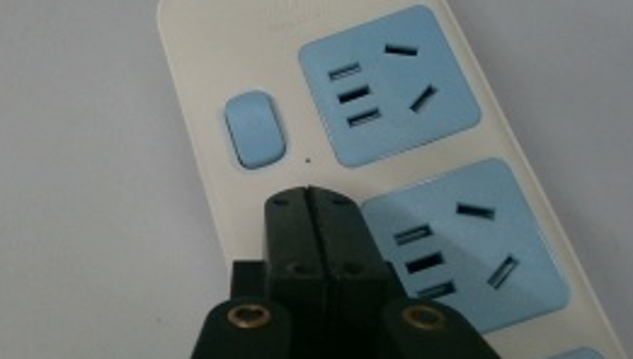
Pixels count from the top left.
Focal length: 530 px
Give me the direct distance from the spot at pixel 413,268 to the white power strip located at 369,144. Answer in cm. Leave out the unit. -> 2.9
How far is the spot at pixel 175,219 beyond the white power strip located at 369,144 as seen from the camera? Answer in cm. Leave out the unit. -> 2.5
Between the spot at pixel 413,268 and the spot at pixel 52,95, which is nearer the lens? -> spot at pixel 413,268
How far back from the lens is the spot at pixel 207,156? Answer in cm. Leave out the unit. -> 12.3
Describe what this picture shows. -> A black gripper is held over a white power strip with blue socket panels and a blue switch, lying on a plain grey surface.
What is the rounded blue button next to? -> The rounded blue button is next to a blue panel with socket slots.
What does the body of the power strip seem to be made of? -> Hard plastic
